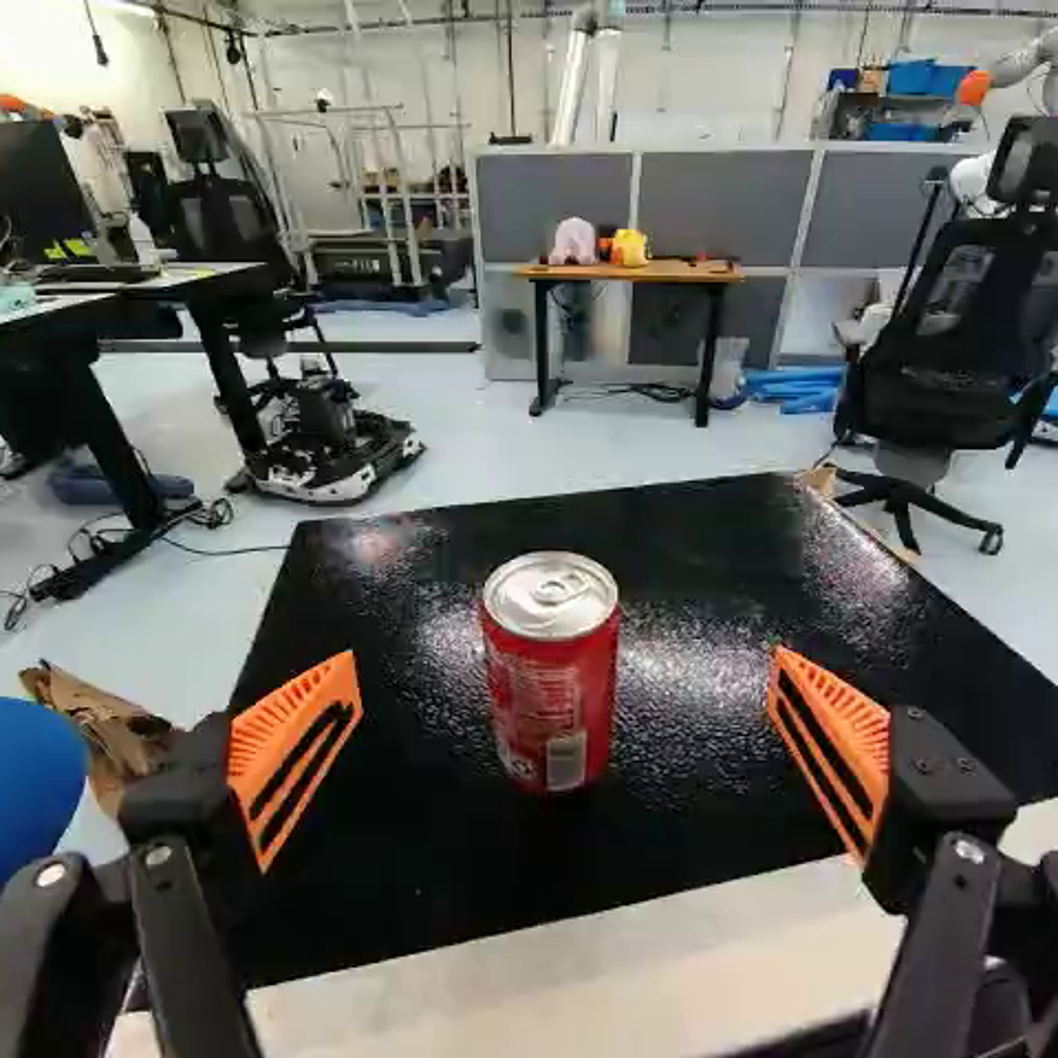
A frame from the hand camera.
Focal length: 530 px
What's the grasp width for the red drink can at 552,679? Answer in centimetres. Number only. 5.3
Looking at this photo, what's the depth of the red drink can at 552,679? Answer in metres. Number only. 0.201
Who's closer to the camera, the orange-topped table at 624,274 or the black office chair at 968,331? black office chair
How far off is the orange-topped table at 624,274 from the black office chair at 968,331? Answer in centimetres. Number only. 136.3
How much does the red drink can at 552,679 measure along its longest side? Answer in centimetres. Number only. 10.9
